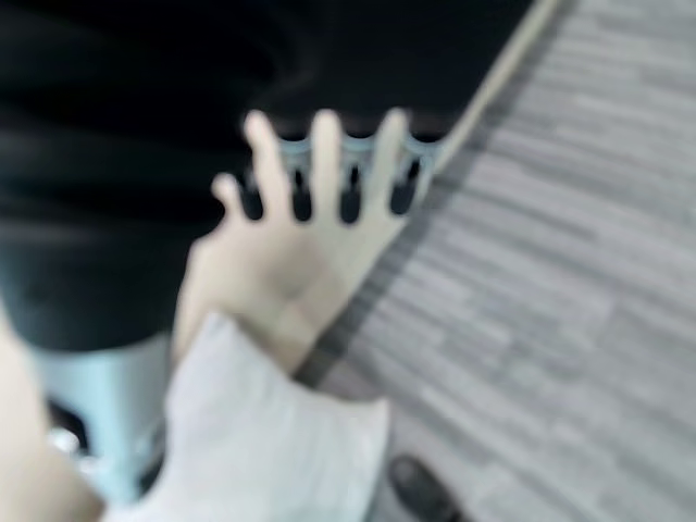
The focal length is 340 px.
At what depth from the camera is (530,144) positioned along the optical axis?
0.84 meters

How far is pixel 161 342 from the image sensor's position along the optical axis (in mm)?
79

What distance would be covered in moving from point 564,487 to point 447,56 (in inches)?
27.17

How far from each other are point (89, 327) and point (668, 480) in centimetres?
76.8

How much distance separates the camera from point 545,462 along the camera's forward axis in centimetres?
55.8

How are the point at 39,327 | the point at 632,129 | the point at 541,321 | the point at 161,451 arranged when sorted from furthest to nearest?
the point at 632,129 → the point at 541,321 → the point at 161,451 → the point at 39,327

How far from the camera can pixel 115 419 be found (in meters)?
0.08

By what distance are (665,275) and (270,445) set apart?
2.498 ft

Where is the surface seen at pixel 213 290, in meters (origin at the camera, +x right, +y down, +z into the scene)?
(-0.151, 0.017, 0.439)

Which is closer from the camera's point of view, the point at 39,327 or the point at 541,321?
the point at 39,327

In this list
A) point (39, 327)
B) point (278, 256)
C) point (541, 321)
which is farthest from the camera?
point (541, 321)

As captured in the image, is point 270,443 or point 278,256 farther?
point 278,256

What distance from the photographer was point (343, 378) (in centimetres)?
70.8

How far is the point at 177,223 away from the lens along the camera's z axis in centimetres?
6.3

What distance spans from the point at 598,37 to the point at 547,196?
560 mm

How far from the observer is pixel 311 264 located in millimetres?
557

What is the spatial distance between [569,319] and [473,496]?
36.3 cm

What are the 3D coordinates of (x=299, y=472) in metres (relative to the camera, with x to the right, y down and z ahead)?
(-0.038, 0.235, 0.414)

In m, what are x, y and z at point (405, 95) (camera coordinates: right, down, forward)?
(0.016, -0.040, 0.076)

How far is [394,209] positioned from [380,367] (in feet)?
1.99

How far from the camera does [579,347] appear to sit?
0.62m

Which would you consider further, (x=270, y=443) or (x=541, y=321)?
(x=541, y=321)

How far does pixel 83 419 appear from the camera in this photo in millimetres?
78
